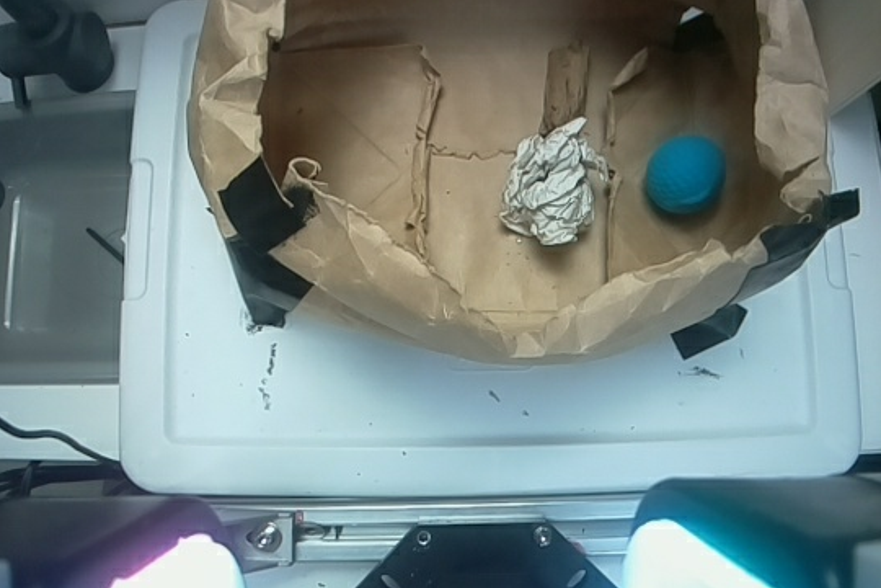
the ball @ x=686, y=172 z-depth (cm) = 26.8
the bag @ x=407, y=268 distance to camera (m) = 0.179
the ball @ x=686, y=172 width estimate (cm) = 4.0
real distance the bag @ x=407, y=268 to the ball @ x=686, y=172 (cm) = 17.8
